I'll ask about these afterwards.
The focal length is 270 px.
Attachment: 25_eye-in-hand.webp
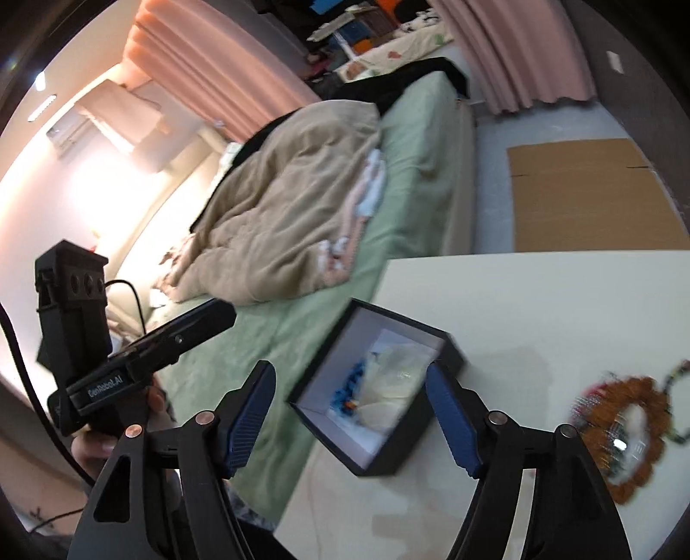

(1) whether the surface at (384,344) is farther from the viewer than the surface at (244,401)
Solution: Yes.
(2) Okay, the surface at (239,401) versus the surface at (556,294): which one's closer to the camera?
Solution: The surface at (239,401) is closer to the camera.
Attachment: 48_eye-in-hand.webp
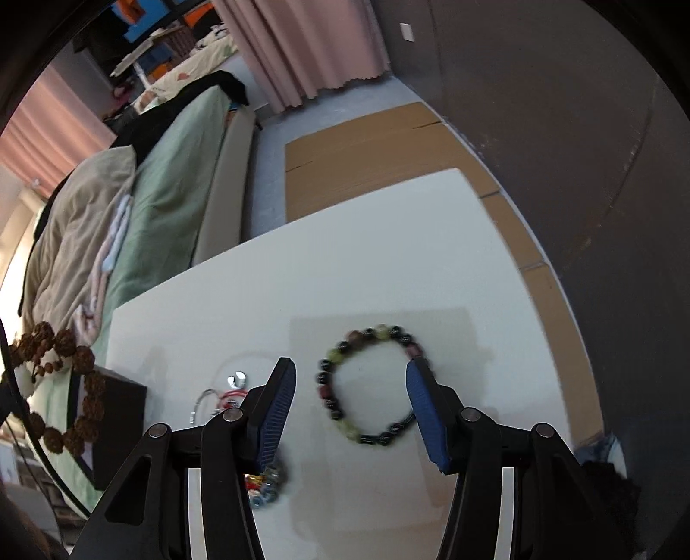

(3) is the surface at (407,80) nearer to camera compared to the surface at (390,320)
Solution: No.
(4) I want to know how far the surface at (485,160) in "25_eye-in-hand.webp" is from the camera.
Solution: 0.989 m or so.
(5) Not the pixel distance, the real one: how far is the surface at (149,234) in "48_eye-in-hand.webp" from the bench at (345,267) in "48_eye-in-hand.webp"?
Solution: Estimated: 0.446 m.
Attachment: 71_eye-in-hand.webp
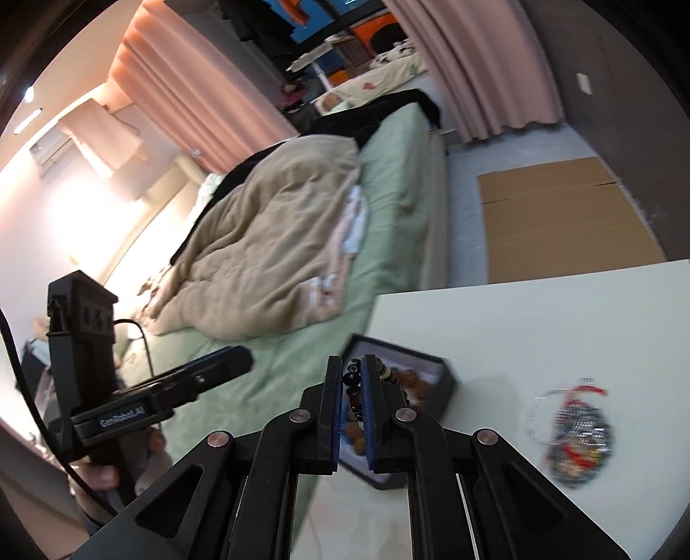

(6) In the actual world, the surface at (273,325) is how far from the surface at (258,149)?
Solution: approx 1.868 m
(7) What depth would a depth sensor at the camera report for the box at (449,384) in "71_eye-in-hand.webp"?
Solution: Maybe 0.207 m.
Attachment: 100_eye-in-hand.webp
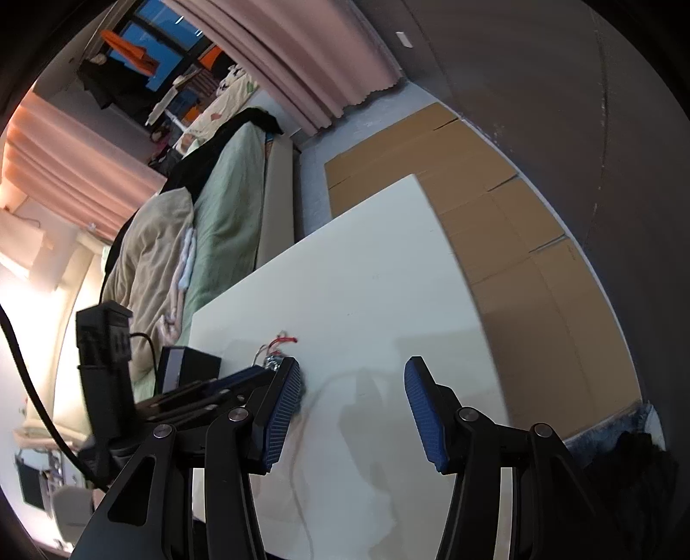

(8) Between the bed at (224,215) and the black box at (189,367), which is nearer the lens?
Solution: The black box is in front.
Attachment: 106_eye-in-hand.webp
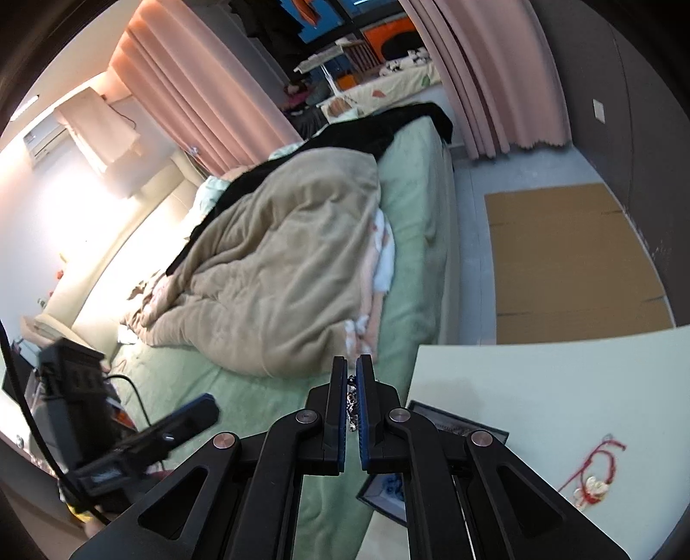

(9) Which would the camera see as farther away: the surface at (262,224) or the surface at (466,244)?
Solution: I'd go with the surface at (466,244).
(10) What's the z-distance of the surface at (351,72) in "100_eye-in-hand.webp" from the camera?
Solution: Close to 1.109 m.
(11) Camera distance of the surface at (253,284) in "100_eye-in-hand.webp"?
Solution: Approximately 0.353 m.
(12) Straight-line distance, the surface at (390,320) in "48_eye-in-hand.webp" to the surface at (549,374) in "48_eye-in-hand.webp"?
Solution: It comes to 0.098 m.
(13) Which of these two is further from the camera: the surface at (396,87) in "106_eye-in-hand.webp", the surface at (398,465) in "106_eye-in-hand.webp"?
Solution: The surface at (396,87) in "106_eye-in-hand.webp" is deeper.
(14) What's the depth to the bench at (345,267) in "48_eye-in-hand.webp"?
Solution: Its depth is about 0.174 m.
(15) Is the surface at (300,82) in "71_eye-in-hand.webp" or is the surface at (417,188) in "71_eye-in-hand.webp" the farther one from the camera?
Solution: The surface at (300,82) in "71_eye-in-hand.webp" lies farther out.
